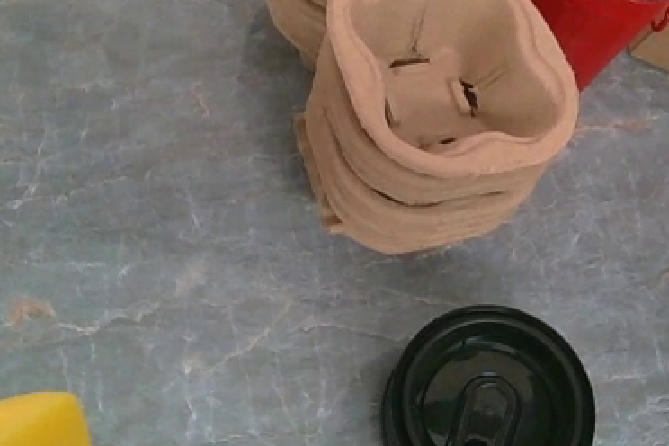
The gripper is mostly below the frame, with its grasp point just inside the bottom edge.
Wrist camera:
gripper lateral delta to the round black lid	2.3 centimetres right
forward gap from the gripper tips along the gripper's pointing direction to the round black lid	17.4 centimetres
